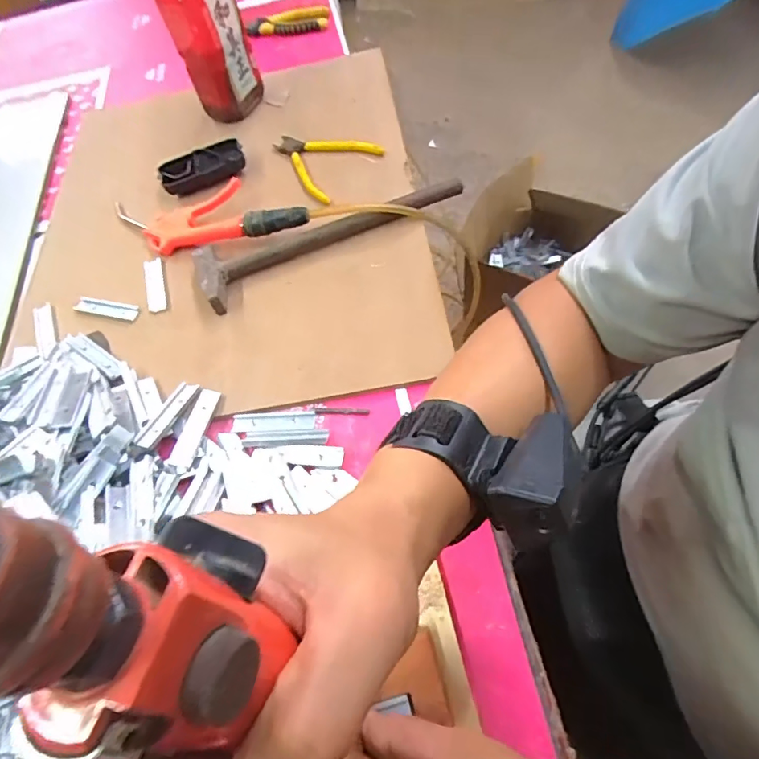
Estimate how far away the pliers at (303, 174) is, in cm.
64.4
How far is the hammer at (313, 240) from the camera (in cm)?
57.0
